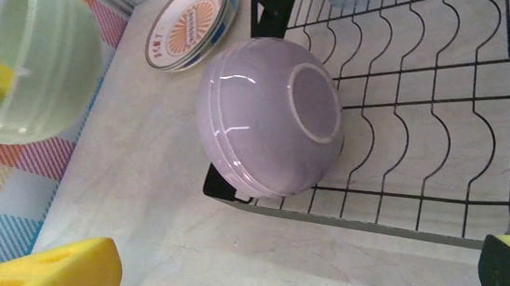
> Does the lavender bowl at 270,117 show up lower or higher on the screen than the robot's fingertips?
Higher.
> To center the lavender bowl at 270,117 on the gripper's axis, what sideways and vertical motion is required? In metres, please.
Left by 0.020 metres / down by 0.053 metres.
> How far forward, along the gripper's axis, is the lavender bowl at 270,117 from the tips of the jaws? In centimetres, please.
~18.8 centimetres.
